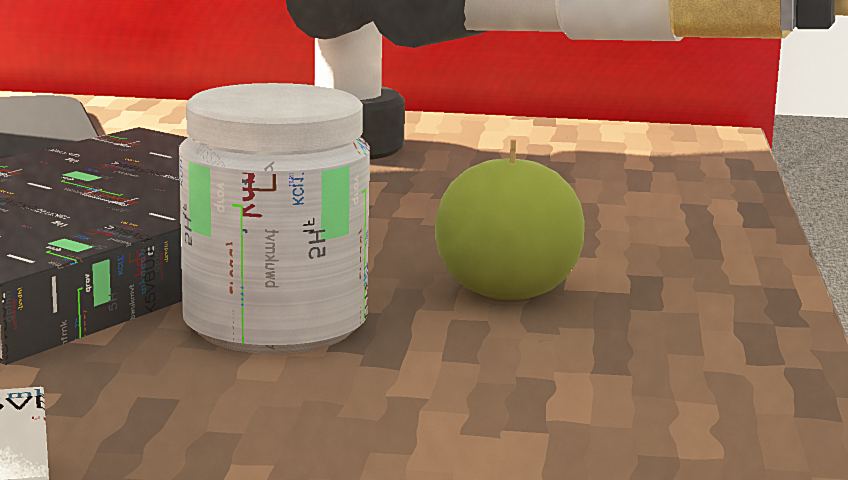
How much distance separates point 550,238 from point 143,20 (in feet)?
1.756

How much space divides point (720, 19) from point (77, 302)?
0.324m

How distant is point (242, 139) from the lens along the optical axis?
0.610 meters

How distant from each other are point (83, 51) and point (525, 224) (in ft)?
1.832

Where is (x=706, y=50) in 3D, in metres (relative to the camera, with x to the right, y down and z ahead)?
(0.195, -0.131, 1.081)

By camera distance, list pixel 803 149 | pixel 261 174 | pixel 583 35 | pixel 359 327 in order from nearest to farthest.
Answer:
pixel 261 174, pixel 359 327, pixel 583 35, pixel 803 149

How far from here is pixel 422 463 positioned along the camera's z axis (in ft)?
1.775

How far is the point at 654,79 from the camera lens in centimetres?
109.1

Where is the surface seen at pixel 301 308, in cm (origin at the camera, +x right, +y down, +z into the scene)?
(-4.9, 2.7, 62.8)

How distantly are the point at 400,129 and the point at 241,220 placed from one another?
0.355m

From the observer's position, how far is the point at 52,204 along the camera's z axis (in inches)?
28.26

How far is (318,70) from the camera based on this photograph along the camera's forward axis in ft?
3.127

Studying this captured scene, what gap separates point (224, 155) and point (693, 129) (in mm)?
509

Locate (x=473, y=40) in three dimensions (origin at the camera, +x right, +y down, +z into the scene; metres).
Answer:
(0.035, -0.140, 1.098)

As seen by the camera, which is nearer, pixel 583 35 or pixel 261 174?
pixel 261 174

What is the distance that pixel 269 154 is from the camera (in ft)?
2.007

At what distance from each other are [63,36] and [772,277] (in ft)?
1.956

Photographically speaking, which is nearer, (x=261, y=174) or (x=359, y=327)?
(x=261, y=174)

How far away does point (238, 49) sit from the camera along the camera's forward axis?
1120mm

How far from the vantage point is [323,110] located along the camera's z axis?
62.2cm

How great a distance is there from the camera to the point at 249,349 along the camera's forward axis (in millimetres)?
635

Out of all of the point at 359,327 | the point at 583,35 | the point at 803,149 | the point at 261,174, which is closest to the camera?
the point at 261,174

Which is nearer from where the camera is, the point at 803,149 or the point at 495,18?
the point at 495,18
